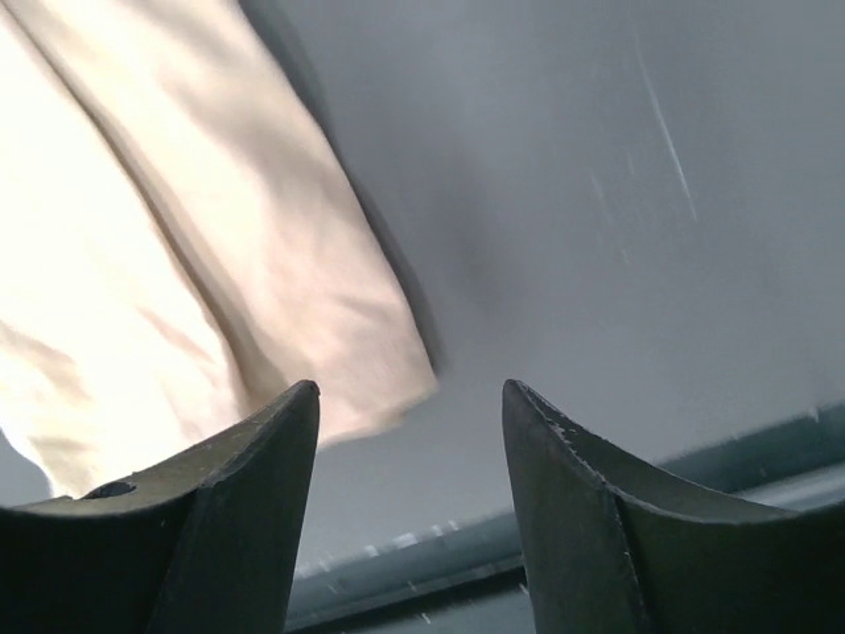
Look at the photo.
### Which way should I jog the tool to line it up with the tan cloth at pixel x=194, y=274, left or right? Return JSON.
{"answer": "left"}

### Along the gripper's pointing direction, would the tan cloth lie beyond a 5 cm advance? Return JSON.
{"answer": true}

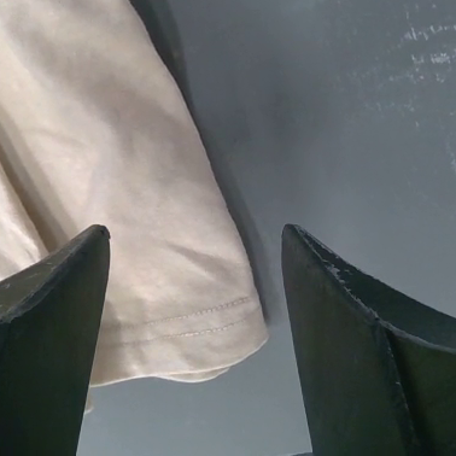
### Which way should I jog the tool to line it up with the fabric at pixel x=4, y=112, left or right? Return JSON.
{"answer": "left"}

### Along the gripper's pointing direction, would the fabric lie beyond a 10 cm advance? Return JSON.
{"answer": false}

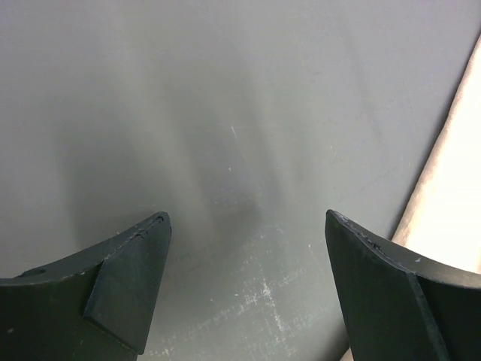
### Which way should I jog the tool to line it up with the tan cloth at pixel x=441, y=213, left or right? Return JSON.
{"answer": "right"}

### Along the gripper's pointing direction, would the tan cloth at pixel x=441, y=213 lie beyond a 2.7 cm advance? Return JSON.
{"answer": true}

